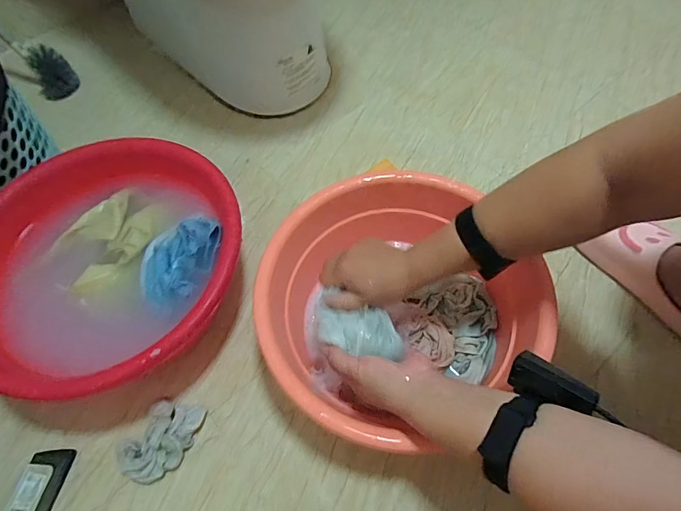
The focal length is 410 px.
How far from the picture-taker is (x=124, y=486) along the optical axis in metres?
0.492

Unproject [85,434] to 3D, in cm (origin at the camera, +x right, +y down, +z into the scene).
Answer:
(-33.0, 23.1, 52.6)

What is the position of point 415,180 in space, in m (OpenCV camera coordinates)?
(0.103, -0.103, 0.558)

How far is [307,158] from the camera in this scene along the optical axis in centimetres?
73.1

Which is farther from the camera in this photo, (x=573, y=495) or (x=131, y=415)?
(x=131, y=415)

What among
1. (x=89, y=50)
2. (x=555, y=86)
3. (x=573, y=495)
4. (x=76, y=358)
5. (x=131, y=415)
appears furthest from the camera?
(x=89, y=50)

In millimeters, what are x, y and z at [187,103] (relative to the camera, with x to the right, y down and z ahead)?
(-305, -304, 811)

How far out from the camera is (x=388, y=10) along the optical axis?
2.995 ft

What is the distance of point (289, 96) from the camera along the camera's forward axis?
0.766 metres

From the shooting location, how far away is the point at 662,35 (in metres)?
0.865

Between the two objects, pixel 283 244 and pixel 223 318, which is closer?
pixel 283 244

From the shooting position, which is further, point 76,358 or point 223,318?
point 223,318

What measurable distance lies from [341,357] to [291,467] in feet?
0.571

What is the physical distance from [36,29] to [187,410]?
89.7 centimetres

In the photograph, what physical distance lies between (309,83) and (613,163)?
1.960 ft

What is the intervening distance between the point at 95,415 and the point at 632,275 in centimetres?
75.2

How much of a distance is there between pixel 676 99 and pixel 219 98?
73.2 centimetres

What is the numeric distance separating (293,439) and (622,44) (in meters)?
1.002

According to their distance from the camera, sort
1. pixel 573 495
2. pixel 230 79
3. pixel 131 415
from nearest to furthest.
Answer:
pixel 573 495 < pixel 131 415 < pixel 230 79

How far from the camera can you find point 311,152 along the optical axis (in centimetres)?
73.7

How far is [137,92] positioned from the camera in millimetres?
834

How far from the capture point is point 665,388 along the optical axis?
513 mm

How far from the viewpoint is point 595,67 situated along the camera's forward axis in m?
0.821
